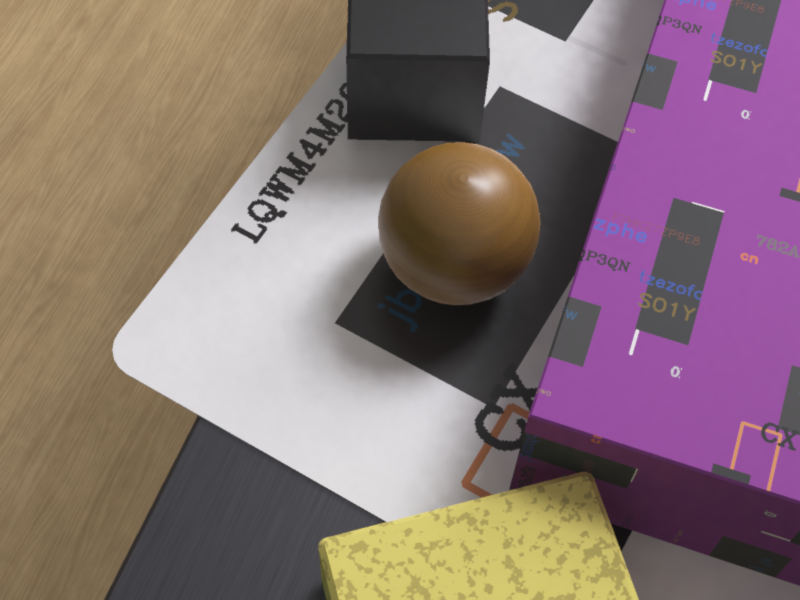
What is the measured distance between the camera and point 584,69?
538mm

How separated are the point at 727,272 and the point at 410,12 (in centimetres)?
15.1

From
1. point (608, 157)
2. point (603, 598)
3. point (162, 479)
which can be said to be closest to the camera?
point (603, 598)

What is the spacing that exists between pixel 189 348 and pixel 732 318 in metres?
0.188

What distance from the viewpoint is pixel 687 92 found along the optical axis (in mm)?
456

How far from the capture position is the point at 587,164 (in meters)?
0.516

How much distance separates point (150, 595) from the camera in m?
0.430

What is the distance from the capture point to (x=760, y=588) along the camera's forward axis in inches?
17.14

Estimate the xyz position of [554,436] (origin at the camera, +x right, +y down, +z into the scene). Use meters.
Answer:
(0.047, 0.041, 0.402)

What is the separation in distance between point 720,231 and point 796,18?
9.7 centimetres

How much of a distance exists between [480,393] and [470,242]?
5.9 cm

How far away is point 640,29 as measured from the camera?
1.801ft

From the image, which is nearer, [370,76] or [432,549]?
[432,549]

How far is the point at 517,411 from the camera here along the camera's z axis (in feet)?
1.523

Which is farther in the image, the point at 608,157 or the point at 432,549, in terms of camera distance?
the point at 608,157

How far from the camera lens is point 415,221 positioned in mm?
443

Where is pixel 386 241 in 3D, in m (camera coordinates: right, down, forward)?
(-0.005, -0.020, 0.456)

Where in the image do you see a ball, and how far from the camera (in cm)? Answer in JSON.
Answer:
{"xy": [459, 223], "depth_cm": 43.9}
